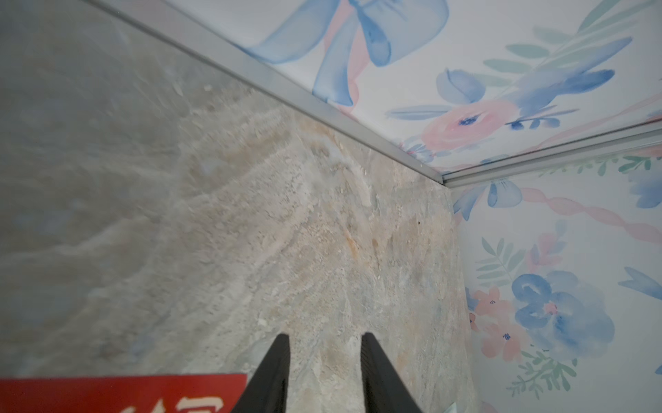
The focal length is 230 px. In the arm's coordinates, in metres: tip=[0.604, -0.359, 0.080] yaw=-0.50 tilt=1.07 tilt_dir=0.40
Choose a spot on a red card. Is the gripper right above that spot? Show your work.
Red card: at (205, 393)
Going straight down, the gripper lands at: (252, 325)
Offset right in the picture ≈ -0.022 m
Offset up in the picture ≈ -0.025 m
Picture right, in the arm's axes = (cos(yaw), sin(yaw)) = (cos(-0.50), sin(-0.50)) = (0.878, -0.479)
Picture up, in the arm's axes = (-sin(yaw), cos(yaw)) = (0.479, 0.878)
Move = offset right × picture right + offset up × picture up = -0.022 × (0.878, -0.479) + (-0.025) × (0.479, 0.878) = (-0.031, -0.011) m
New position = tip + move = (0.604, -0.359) + (-0.031, -0.011) = (0.573, -0.370) m
Distance to move = √((-0.031)² + (-0.011)²) = 0.033 m
Lined up (within 0.02 m)? 0.033 ≥ 0.02, so no
